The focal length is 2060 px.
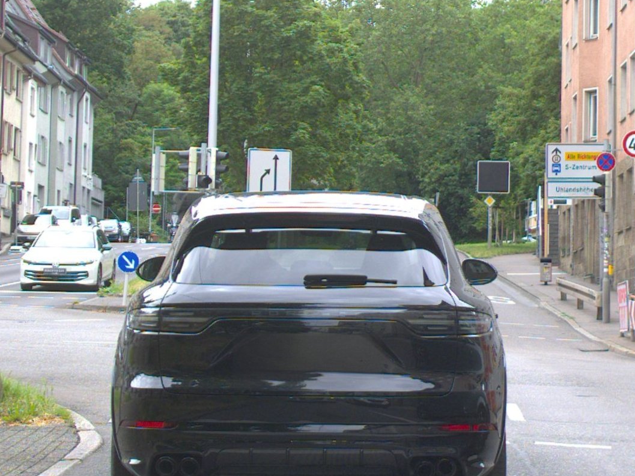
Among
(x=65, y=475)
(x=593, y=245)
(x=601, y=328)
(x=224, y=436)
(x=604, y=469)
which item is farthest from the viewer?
(x=593, y=245)

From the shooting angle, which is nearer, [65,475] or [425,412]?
[425,412]

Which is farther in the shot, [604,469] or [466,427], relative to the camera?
[604,469]

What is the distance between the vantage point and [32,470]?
40.2ft

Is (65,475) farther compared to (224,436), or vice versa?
(65,475)

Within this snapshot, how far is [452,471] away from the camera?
9.91 meters

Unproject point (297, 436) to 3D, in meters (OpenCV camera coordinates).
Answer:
(-0.09, 0.89, 9.29)

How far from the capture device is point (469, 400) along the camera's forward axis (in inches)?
373

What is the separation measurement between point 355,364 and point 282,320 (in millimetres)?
395

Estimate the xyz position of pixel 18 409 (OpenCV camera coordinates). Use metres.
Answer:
(-2.15, 1.22, 14.84)

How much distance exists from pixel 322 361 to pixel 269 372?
0.25 m

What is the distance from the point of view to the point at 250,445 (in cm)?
941

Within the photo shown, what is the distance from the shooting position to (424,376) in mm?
9354

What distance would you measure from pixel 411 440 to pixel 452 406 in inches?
9.8

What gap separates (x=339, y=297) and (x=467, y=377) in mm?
690

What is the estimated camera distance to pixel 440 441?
9.43 meters

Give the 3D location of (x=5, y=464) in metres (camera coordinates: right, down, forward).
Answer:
(-1.86, 1.34, 12.33)

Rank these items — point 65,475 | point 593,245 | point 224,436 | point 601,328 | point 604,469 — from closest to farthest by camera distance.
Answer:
point 224,436
point 65,475
point 604,469
point 601,328
point 593,245

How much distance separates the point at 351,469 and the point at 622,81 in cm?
5191

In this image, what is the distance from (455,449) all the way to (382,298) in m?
0.77

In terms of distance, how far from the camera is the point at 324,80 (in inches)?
2304

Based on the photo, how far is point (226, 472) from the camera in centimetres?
938

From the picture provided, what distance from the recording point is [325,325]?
9377 mm
